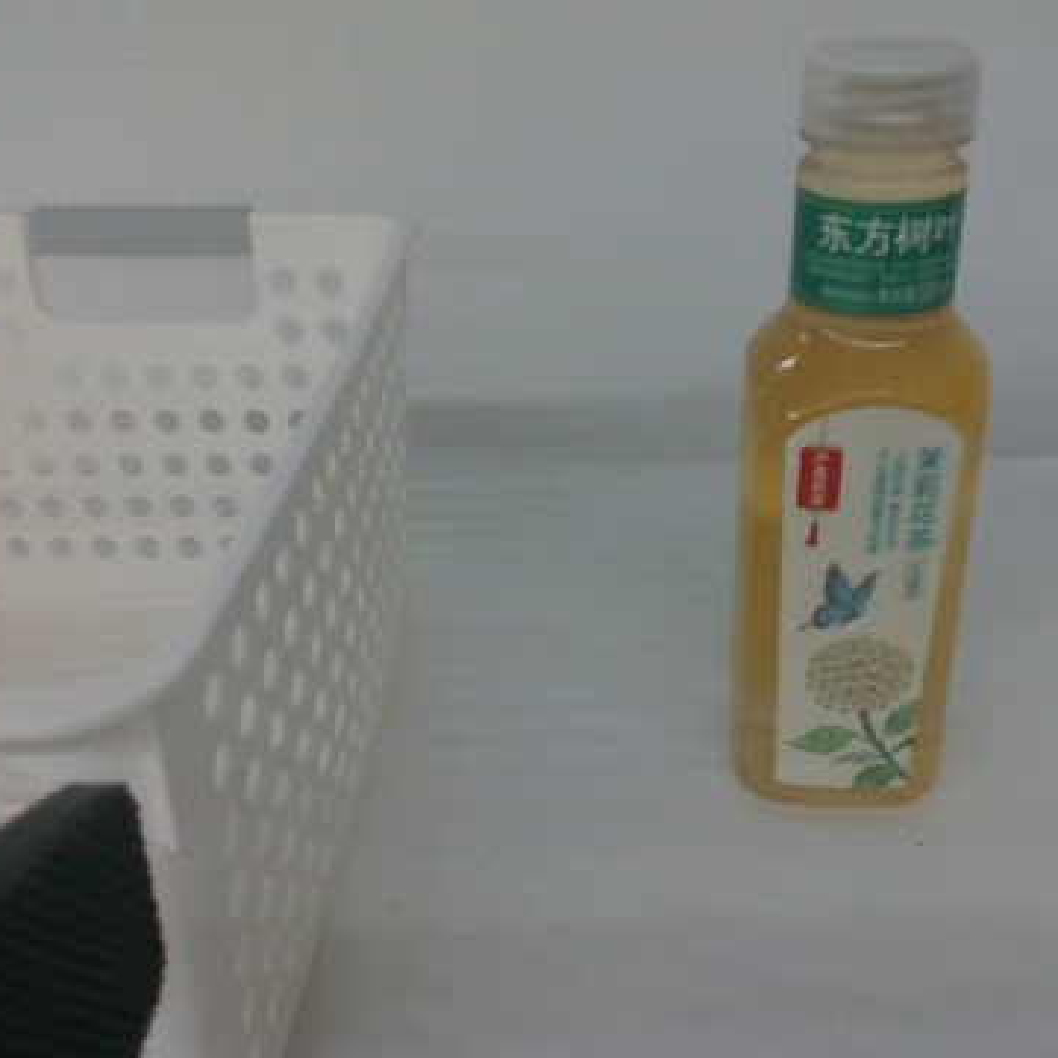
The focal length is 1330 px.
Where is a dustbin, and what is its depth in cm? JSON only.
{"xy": [63, 615], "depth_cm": 47.1}
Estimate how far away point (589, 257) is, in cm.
58.1
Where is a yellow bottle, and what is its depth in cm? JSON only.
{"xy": [859, 442], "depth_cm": 31.6}
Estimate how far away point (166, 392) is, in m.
0.44
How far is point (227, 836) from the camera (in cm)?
24.8
